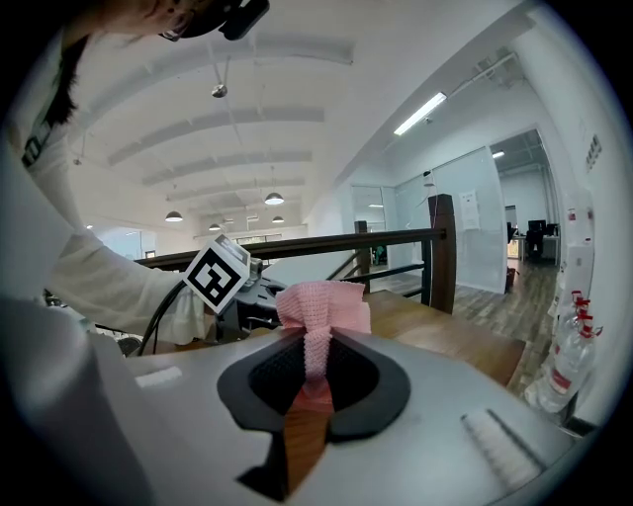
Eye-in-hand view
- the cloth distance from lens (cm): 10
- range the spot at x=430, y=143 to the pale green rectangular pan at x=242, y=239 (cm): no pale green rectangular pan in view
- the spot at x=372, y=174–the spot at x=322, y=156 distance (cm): 140
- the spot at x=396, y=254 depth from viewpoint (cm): 398
